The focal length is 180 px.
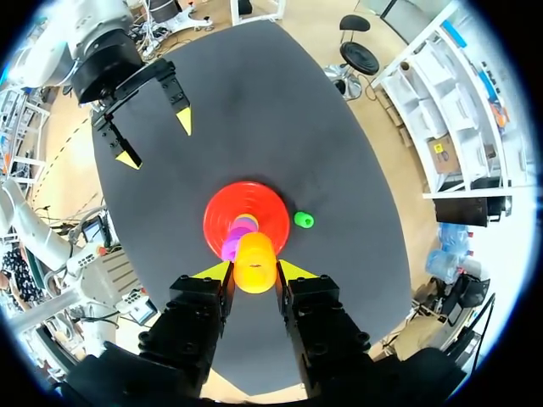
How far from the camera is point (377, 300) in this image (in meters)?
0.365

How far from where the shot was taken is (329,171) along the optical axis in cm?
36.6

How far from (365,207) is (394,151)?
1.205 metres

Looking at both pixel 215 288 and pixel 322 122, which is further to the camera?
pixel 322 122

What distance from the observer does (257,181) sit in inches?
14.20

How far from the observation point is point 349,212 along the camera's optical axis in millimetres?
366

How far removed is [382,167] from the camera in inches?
44.41

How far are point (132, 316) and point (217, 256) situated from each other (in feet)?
3.187

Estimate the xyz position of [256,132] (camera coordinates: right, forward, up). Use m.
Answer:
(-0.010, 0.362, 0.138)

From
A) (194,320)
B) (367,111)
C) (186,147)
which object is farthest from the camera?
(367,111)

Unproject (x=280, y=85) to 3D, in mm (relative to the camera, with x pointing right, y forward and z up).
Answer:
(46, 364, 268)

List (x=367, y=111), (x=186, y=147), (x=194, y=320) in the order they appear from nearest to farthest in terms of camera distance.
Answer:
1. (x=194, y=320)
2. (x=186, y=147)
3. (x=367, y=111)

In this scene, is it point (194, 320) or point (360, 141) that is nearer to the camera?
point (194, 320)

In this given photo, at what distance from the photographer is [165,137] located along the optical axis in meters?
0.354

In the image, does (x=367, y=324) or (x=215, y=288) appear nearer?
(x=215, y=288)

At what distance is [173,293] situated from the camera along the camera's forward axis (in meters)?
0.075

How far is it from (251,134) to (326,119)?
0.580 feet

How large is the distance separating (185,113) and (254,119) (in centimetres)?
20.1

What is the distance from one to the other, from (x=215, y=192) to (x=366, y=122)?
52.46 inches

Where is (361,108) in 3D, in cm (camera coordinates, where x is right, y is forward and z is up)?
(80.1, 113.6, 71.7)

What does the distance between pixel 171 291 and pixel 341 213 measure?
36.6 centimetres

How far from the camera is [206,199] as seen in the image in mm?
357

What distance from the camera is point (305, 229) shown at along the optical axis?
0.363 meters
